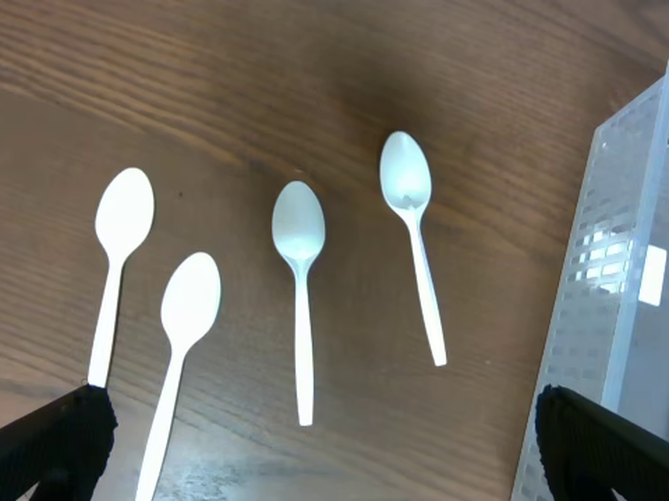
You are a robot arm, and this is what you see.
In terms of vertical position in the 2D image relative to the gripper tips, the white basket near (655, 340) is further up.
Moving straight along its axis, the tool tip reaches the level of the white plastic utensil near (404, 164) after 9.9 inches.
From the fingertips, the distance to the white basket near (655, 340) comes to 13.8 inches.
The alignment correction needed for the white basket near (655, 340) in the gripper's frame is 9.9 inches right and 5.3 inches down.
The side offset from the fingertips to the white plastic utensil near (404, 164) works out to 2.4 inches right.
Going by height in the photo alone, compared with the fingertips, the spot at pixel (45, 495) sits lower.
